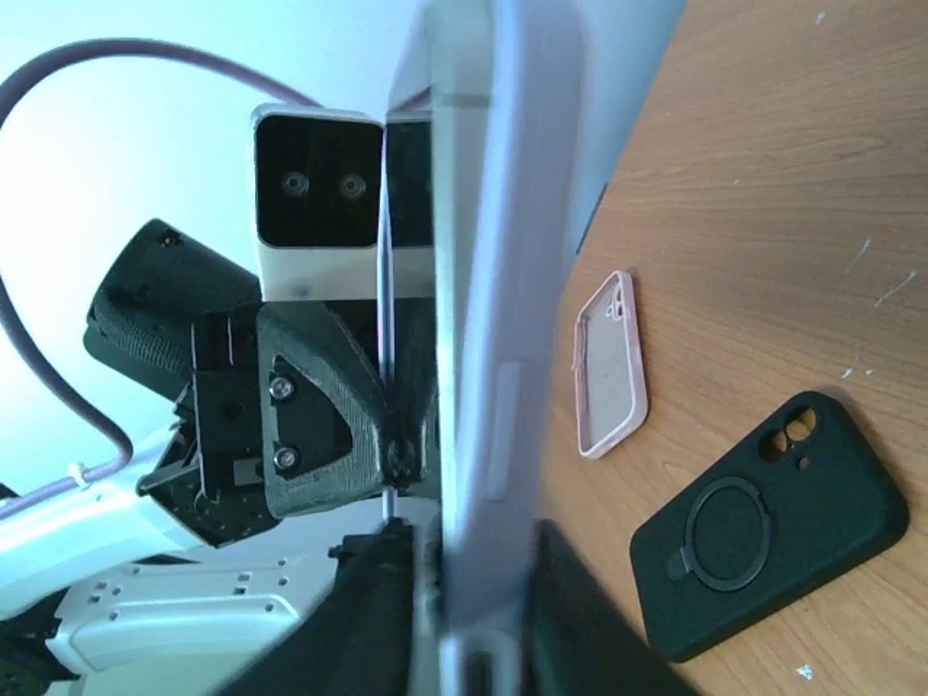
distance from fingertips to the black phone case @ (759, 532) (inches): 8.5
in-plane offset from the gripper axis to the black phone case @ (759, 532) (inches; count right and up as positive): [5.2, -4.8]
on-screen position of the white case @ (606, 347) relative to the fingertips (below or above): above
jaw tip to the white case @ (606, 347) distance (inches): 15.3
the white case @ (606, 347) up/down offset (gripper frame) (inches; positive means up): -5.7
